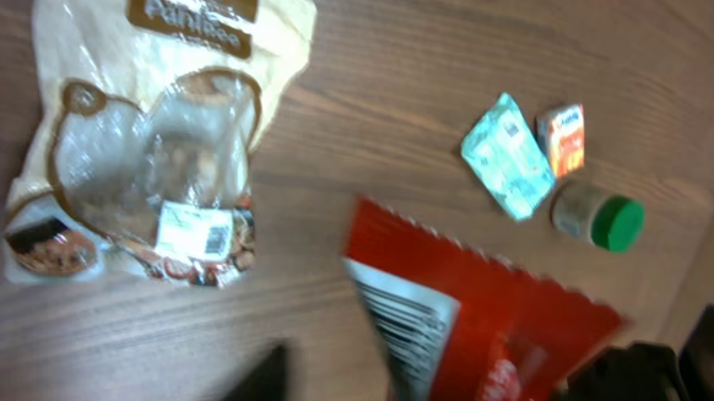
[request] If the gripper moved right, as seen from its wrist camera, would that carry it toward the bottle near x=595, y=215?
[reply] yes
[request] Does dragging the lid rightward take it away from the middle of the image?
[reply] yes
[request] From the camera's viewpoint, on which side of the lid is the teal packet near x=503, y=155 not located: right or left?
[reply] right
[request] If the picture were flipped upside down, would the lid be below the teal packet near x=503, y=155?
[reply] no
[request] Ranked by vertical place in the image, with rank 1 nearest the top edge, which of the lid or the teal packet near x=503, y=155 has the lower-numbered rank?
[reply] the teal packet
